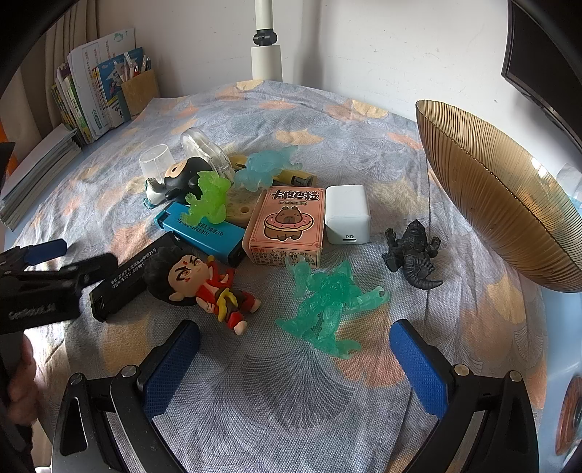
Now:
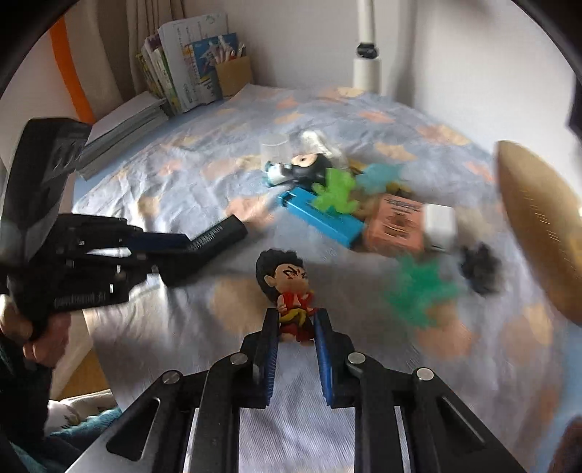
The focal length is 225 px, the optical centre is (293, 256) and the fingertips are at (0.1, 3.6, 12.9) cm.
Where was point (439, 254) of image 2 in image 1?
[355, 247]
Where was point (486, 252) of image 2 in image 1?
[419, 231]
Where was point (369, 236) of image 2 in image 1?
[248, 246]
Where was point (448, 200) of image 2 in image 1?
[362, 178]
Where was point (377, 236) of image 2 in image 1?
[256, 244]
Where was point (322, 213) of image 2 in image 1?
[195, 228]
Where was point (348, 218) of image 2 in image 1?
[225, 227]
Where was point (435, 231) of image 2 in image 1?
[339, 219]
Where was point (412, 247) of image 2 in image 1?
[307, 249]
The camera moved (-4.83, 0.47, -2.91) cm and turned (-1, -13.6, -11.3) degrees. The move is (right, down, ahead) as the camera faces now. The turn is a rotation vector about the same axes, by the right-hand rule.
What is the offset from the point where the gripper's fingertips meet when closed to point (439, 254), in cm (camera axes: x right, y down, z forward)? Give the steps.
In image 1: (355, 247)
Lens distortion: too large to triangulate
Estimated depth ≈ 15.6 cm
Right of the camera ≈ 12.1 cm
Down from the camera ≈ -0.2 cm
From the fingertips = (right, down, depth) - fingertips = (12.1, -0.2, 15.6) - (0.1, 3.6, 12.9) = (12.0, -3.8, 2.7) cm
Would closing now pinch that exact spot? no
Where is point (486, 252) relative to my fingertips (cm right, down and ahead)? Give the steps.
In image 1: (419, 231)
Lens distortion: too large to triangulate
Estimated depth ≈ 13.1 cm
Right of the camera ≈ 15.6 cm
Down from the camera ≈ -0.3 cm
From the fingertips = (right, down, depth) - fingertips = (15.6, -0.3, 13.1) - (0.1, 3.6, 12.9) = (15.5, -3.9, 0.2) cm
Would closing now pinch that exact spot? no
